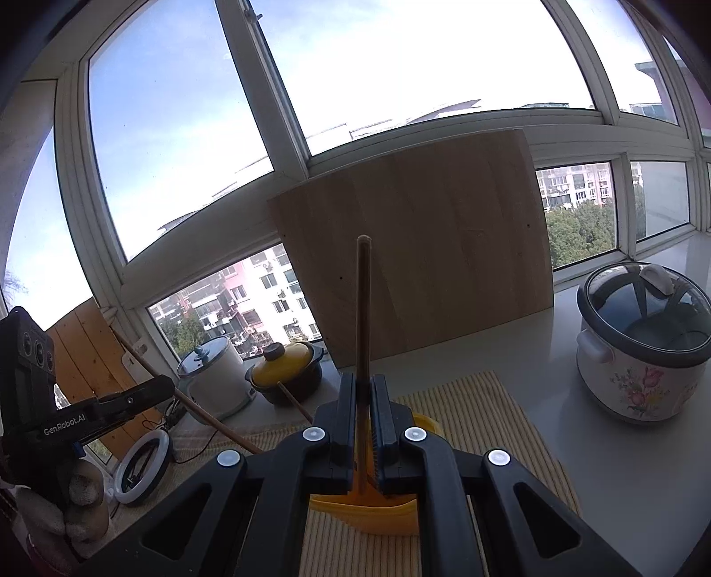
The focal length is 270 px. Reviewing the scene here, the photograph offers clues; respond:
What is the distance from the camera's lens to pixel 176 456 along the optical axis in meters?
0.482

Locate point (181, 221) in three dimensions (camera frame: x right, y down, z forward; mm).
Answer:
(-459, -228, 578)

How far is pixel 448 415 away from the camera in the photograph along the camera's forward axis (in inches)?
15.94

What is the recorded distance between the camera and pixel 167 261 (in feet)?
1.959

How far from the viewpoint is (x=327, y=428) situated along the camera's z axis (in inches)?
3.32

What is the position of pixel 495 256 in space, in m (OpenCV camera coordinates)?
(0.285, -0.107, 0.508)

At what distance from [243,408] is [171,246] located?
0.459 metres

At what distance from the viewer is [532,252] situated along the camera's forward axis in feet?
1.623

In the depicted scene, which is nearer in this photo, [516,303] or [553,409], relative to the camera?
[553,409]

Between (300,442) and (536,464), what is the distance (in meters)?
0.360

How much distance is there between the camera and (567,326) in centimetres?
46.1

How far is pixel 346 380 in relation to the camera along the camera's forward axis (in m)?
0.117

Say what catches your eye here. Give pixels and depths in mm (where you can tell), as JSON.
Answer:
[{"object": "yellow bin", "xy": [381, 510], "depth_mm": 179}, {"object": "cooker", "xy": [644, 350]}]

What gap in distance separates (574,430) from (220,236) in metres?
0.778

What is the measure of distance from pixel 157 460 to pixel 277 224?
23.32 inches

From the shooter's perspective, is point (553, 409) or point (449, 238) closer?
point (553, 409)

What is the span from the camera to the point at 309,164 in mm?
529

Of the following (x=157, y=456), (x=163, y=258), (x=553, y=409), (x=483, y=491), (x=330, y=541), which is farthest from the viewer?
(x=163, y=258)
